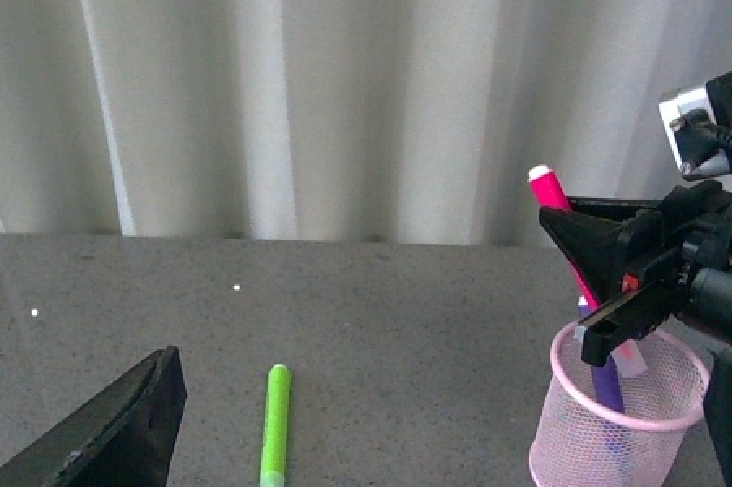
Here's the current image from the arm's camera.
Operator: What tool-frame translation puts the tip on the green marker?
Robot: left 3.2 inches / down 10.1 inches / forward 10.0 inches
